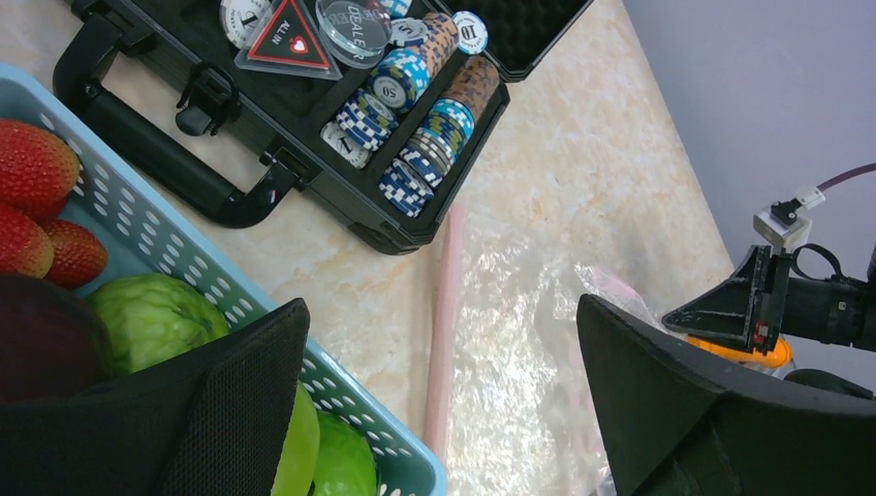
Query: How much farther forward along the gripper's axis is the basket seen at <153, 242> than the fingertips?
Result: The basket seen at <153, 242>: 7.0 cm.
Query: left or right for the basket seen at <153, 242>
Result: Left for the basket seen at <153, 242>.
